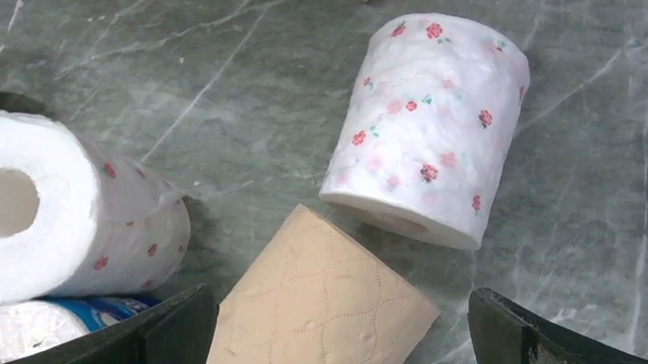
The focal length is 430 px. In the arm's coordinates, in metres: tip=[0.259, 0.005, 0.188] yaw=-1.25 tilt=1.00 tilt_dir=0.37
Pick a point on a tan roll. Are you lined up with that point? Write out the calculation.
Tan roll: at (320, 323)
Where the gripper would land, going straight down: (363, 291)
Error right in the picture ≈ -0.022 m
Error up in the picture ≈ -0.017 m
Picture right, in the arm's axes = (cos(yaw), sin(yaw)) = (cos(-1.25), sin(-1.25)) = (0.315, -0.949)
Picture up, in the arm's axes = (-sin(yaw), cos(yaw)) = (0.949, 0.315)
Move = error right × picture right + error up × picture up = -0.022 × (0.315, -0.949) + (-0.017) × (0.949, 0.315) = (-0.023, 0.016) m
Target = tip + move = (0.259, 0.005) + (-0.023, 0.016) = (0.236, 0.021) m
Length of the move = √((-0.023)² + 0.016²) = 0.028 m
Lined up (within 0.02 m)? 0.028 ≥ 0.02, so no
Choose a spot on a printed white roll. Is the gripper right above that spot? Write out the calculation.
Printed white roll: at (417, 164)
Where the gripper would land, going straight down: (363, 291)
Error right in the picture ≈ 0.029 m
Error up in the picture ≈ 0.068 m
Picture right, in the arm's axes = (cos(yaw), sin(yaw)) = (cos(-1.25), sin(-1.25)) = (0.315, -0.949)
Picture up, in the arm's axes = (-sin(yaw), cos(yaw)) = (0.949, 0.315)
Move = error right × picture right + error up × picture up = 0.029 × (0.315, -0.949) + 0.068 × (0.949, 0.315) = (0.074, -0.006) m
Target = tip + move = (0.259, 0.005) + (0.074, -0.006) = (0.333, -0.001) m
Length of the move = √(0.074² + (-0.006)²) = 0.074 m
Lined up (within 0.02 m)? 0.074 ≥ 0.02, so no
